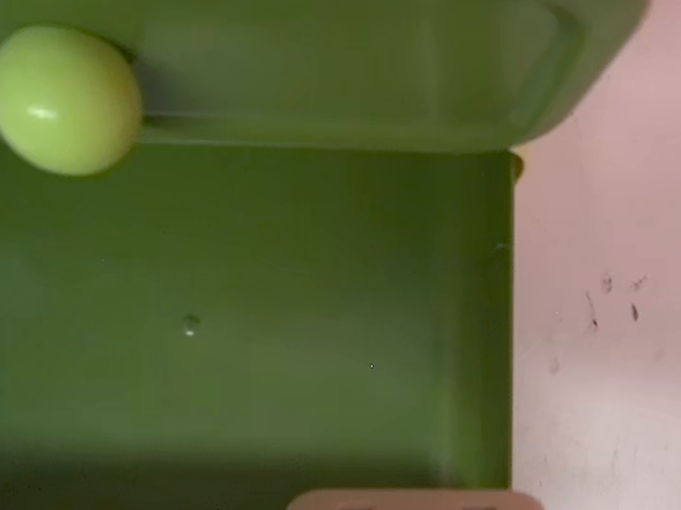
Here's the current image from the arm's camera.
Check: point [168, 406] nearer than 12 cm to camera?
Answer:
No.
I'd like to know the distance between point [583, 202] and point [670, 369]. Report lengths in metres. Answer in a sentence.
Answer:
The estimated distance from point [670, 369] to point [583, 202] is 0.067 m.
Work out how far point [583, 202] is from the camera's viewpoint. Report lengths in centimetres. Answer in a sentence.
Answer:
The depth of point [583, 202] is 23.0 cm.
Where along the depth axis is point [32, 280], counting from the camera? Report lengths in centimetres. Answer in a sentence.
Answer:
In camera coordinates, point [32, 280] has a depth of 22.0 cm.
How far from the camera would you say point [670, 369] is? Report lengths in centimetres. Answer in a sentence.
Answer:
From the viewpoint of this photo, point [670, 369] is 21.4 cm away.
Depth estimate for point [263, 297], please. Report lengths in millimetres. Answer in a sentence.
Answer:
From the viewpoint of this photo, point [263, 297] is 219 mm away.
